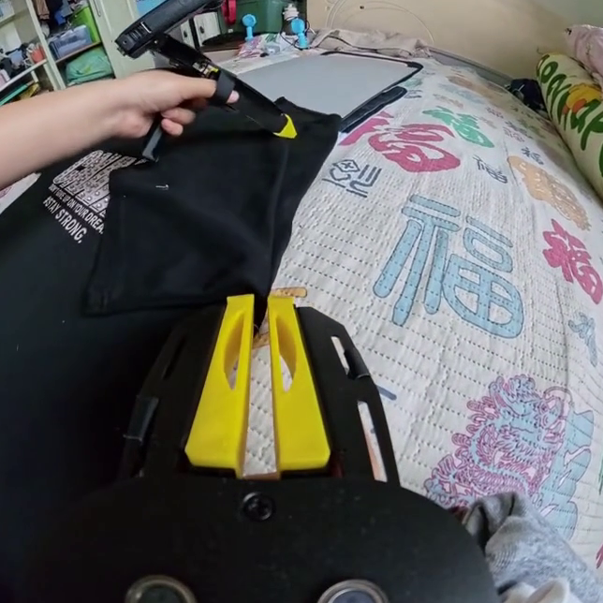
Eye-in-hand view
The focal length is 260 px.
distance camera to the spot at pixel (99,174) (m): 0.58
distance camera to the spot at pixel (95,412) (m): 0.27
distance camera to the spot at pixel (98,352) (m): 0.31
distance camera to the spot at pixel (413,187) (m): 0.55
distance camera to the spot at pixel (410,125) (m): 0.75
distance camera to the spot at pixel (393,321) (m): 0.37
